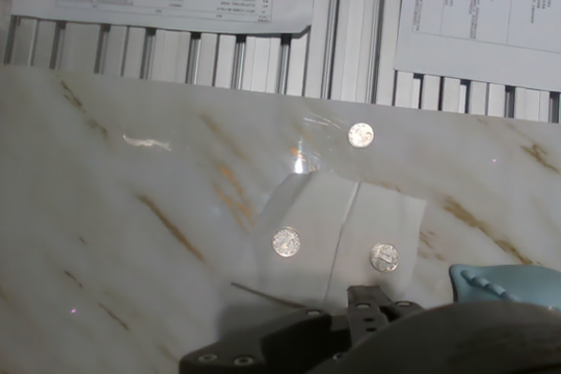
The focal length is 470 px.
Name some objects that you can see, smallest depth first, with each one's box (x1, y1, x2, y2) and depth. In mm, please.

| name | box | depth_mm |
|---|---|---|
| silver coin | [272, 226, 300, 258] | 401 |
| white paper piece | [235, 171, 427, 308] | 402 |
| silver coin | [370, 243, 399, 272] | 402 |
| silver coin | [348, 123, 374, 148] | 461 |

